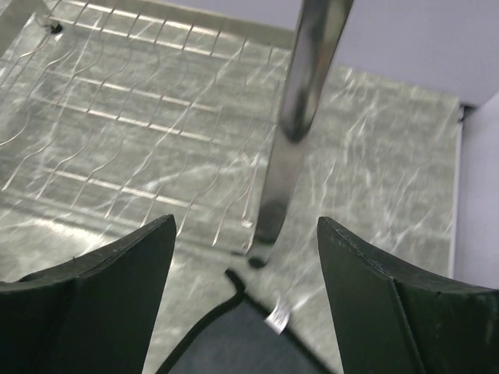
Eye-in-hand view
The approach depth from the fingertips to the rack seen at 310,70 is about 51 mm.
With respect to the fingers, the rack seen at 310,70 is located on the right.
